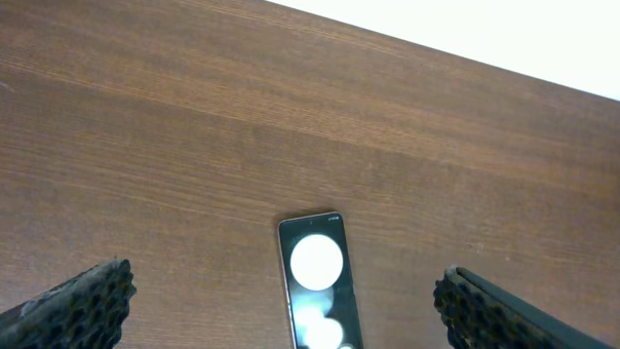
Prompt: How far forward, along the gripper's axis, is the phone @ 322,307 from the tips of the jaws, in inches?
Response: 6.8

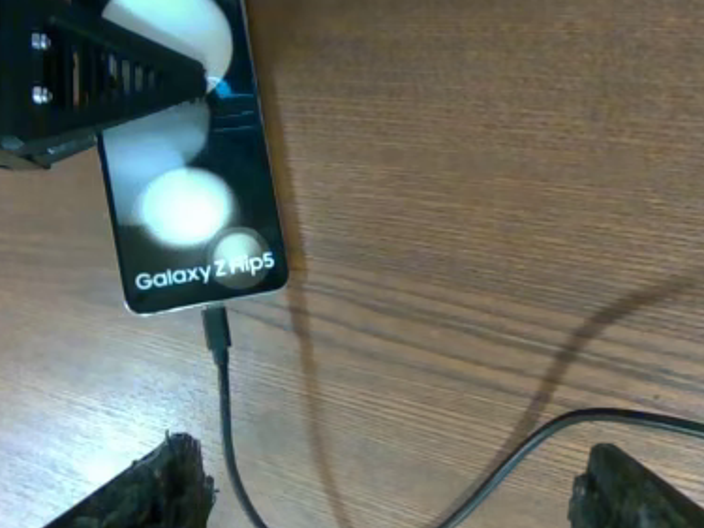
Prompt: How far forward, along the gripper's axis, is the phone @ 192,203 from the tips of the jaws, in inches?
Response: 7.4

